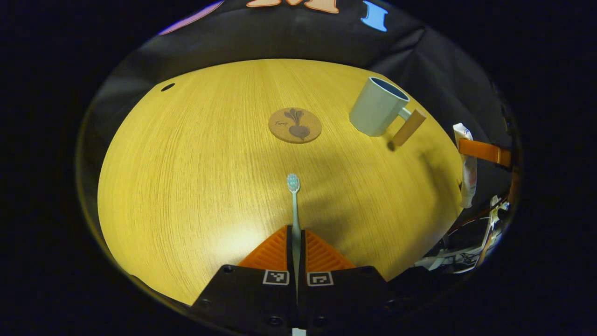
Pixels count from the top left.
Distance from the cup at column 382, row 101 to the round coaster at column 295, row 125?
Answer:
Looks like 13.4 centimeters.
Width across the round coaster at column 295, row 125, please.
Answer:
roughly 7.9 centimeters
Please report the distance between the lens and the round coaster at column 295, row 125.
Answer:
I'd say 21.0 centimeters.
